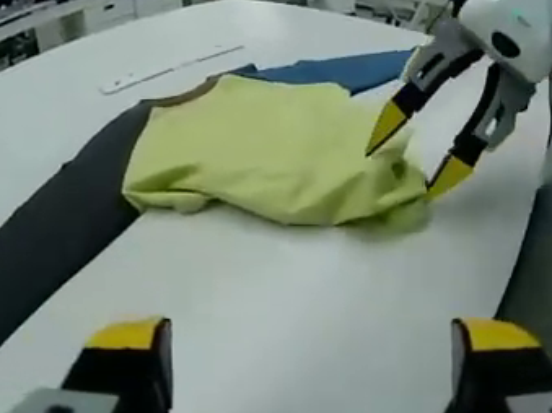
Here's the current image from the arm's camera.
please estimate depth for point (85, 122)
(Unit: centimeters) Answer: 41.3 centimeters
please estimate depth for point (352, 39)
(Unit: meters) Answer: 0.659 meters
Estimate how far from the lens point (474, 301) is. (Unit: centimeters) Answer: 20.4 centimeters
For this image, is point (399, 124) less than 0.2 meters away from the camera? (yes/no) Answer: no
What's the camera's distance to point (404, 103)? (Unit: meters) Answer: 0.242 meters
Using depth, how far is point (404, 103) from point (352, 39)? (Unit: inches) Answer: 19.8 inches
